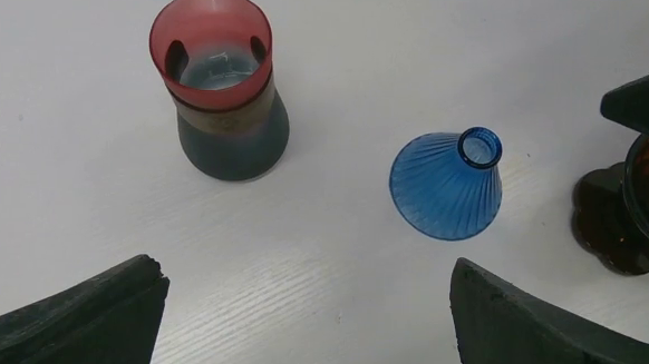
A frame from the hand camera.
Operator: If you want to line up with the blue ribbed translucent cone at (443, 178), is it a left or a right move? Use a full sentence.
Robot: Compared with the jaws, the blue ribbed translucent cone at (443, 178) is off to the right.
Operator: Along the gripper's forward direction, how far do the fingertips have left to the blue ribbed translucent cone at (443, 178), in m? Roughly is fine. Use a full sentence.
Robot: Along the tool axis, the blue ribbed translucent cone at (443, 178) sits beyond the tool tip by 0.16 m.
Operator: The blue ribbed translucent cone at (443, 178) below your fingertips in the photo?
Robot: No.
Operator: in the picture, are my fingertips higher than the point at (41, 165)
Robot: No.
